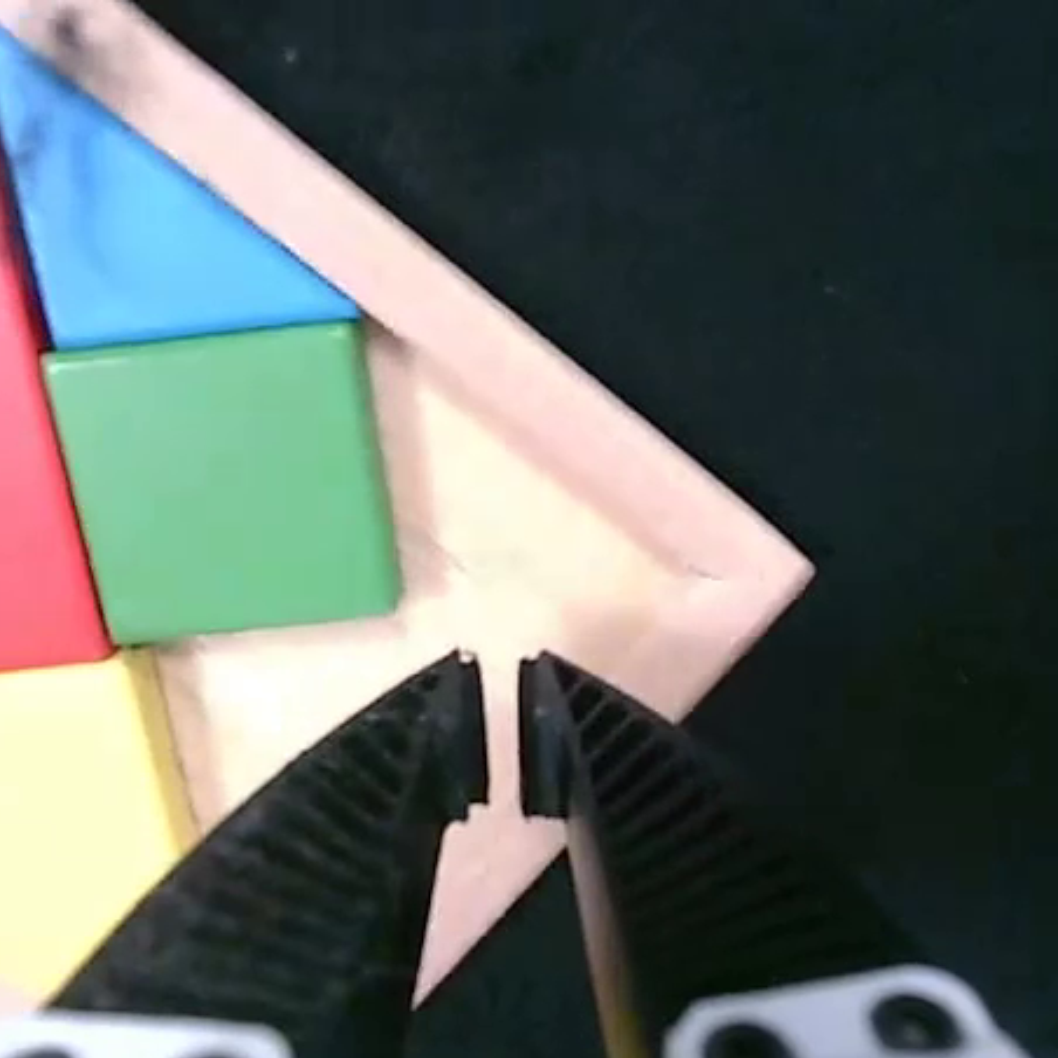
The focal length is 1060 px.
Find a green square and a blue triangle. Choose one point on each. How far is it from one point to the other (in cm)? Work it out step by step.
Green square: pixel (223, 466), depth ≈ 12.9 cm
Blue triangle: pixel (141, 256), depth ≈ 12.3 cm
Offset in the image plane ≈ 2.5 cm
Depth offset = 12.9 - 12.3 = 0.6 cm
Distance = sqrt(offset in the image plane^2 + depth offset^2) = sqrt(2.5^2 + 0.6^2) = 2.6 cm
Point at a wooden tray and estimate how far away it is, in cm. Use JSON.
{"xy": [562, 532], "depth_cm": 13.9}
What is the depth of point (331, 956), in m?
0.085
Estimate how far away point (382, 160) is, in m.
0.125
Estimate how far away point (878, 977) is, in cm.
8.1
